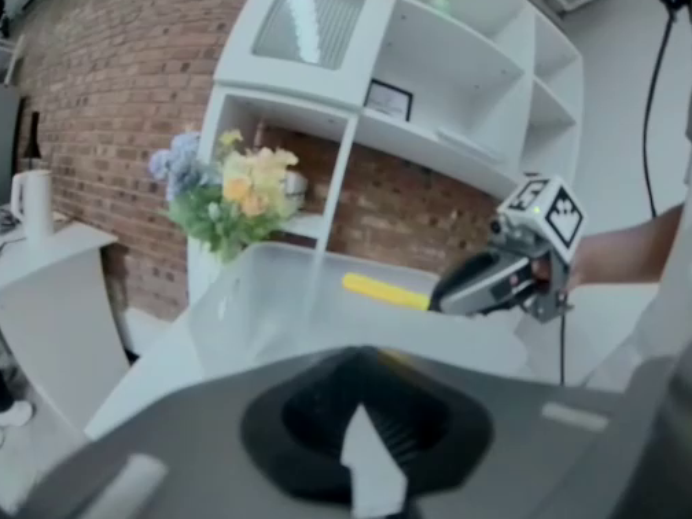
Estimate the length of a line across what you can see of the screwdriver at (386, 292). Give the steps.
Real size ≈ 9.8 cm
Endpoints: (342, 279), (429, 305)
Size in pixels = sqrt((429 - 342)^2 + (305 - 279)^2) = 91 px
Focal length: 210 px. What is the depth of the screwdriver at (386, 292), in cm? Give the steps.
Distance = focal length * real size / size in pixels = 210 * 9.8 / 91 = 22.6 cm
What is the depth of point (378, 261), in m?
0.789
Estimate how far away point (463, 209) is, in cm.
77.9
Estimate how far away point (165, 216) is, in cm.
62.3
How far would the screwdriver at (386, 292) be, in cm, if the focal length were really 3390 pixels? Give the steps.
Distance = focal length * real size / size in pixels = 3390 * 9.8 / 91 = 365.1 cm
